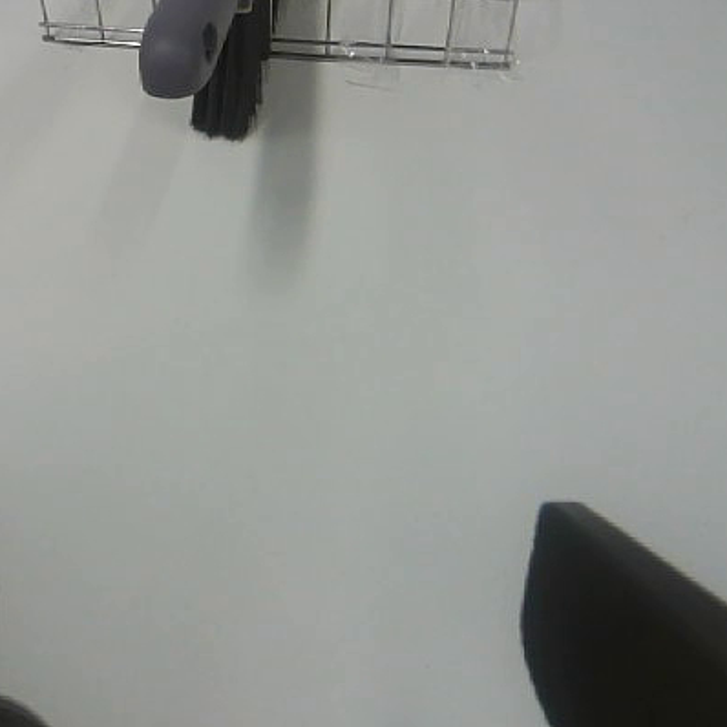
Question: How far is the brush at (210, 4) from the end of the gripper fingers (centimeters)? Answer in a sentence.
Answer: Measured from the fingertips, the brush at (210, 4) is 30.8 centimeters away.

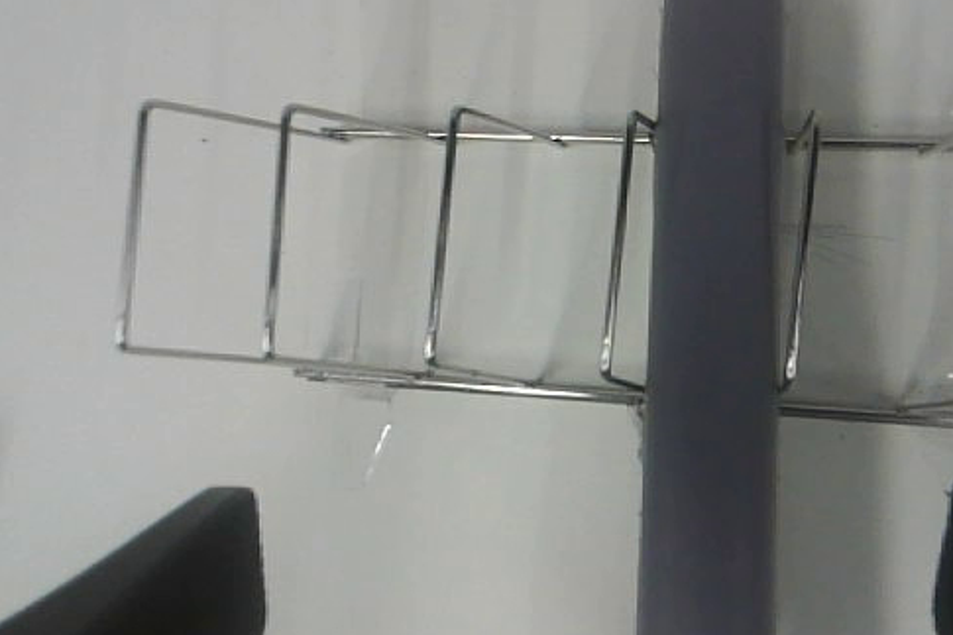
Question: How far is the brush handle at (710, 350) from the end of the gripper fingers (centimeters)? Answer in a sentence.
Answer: Measured from the fingertips, the brush handle at (710, 350) is 11.0 centimeters away.

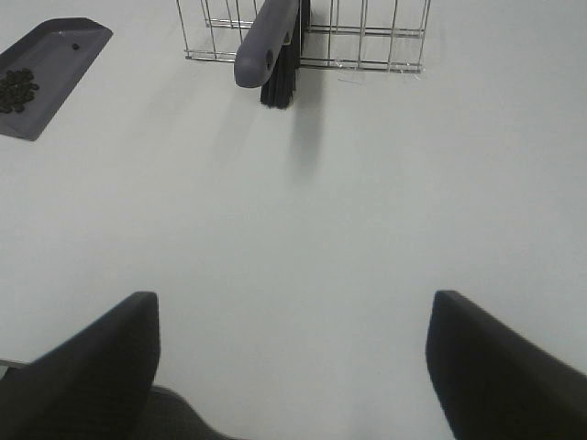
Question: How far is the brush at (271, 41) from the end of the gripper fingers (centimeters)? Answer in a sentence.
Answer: Measured from the fingertips, the brush at (271, 41) is 30.8 centimeters away.

